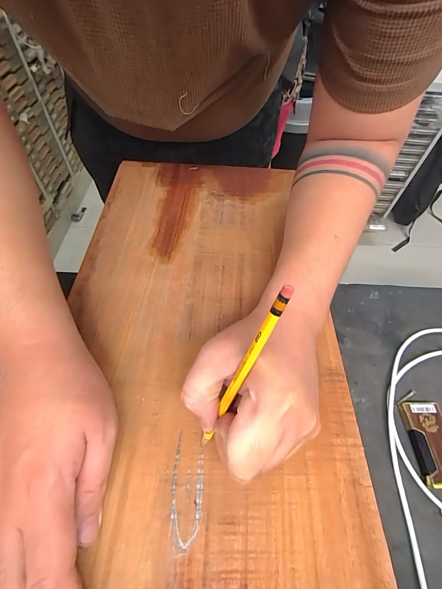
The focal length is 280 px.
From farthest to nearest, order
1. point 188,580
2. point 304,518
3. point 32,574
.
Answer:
point 304,518 > point 188,580 > point 32,574

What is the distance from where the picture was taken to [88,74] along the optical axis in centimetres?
24.3

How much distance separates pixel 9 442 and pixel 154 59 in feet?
0.983

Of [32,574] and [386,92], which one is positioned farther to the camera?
[386,92]

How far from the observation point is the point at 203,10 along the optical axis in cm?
18.2

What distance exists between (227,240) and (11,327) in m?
0.244

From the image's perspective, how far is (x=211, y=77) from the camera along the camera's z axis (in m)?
0.253

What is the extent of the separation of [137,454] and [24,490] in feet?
0.249

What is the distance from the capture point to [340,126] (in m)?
0.310

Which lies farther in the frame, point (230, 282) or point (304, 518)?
point (230, 282)

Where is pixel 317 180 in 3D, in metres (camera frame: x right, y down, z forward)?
(0.103, -0.121, 0.291)

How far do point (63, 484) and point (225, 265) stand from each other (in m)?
0.244

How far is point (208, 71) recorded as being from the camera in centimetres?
24.1

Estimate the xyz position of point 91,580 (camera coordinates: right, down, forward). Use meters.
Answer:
(-0.084, 0.184, 0.194)

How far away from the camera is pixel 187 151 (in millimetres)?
462

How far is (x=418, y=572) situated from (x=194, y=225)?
0.388 m

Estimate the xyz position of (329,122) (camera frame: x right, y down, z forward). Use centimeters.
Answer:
(12.5, -19.9, 31.3)

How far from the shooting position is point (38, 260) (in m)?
0.247

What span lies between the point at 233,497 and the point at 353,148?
0.352 metres

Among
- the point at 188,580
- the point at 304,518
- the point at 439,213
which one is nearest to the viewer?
the point at 188,580

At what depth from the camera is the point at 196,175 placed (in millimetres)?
438

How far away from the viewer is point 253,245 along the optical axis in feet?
1.196
